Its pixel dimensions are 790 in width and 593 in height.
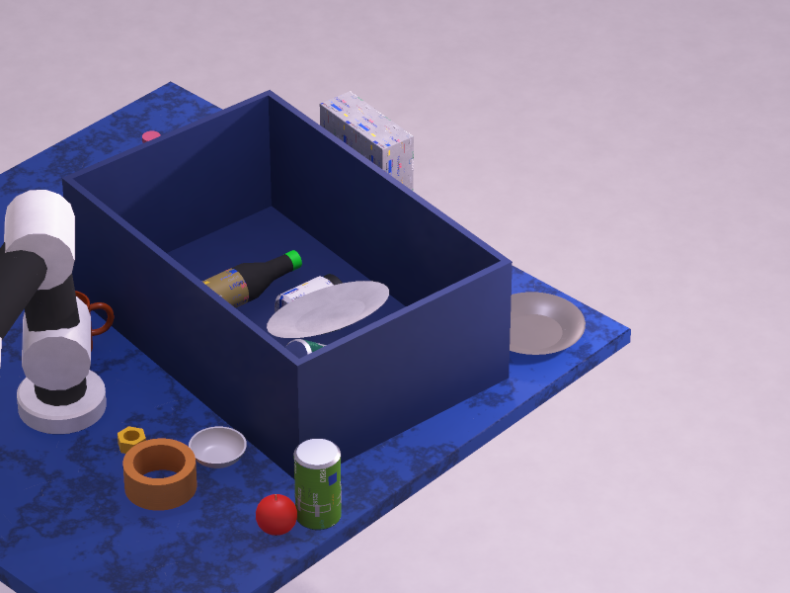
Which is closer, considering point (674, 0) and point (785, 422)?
point (785, 422)

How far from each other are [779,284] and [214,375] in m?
2.040

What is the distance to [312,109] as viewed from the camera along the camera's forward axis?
262.28 inches

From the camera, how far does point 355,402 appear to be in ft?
14.137

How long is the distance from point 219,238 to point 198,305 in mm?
459

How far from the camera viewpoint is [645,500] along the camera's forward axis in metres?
5.587

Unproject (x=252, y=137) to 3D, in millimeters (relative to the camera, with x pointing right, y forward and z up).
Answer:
(-230, 4770, 256)

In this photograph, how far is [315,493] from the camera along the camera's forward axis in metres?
4.190

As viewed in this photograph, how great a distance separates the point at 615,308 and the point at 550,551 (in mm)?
763

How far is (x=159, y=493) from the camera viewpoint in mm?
4252

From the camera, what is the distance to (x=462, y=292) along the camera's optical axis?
4345 millimetres

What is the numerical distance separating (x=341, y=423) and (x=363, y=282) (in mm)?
308

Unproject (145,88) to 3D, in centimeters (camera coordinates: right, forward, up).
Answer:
(-56.7, 673.0, 47.3)

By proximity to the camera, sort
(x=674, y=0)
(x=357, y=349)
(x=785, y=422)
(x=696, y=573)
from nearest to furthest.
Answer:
(x=357, y=349), (x=696, y=573), (x=785, y=422), (x=674, y=0)

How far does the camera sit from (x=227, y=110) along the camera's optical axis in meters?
4.712

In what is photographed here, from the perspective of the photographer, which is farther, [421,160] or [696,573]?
[421,160]

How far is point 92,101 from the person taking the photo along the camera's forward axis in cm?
668.7
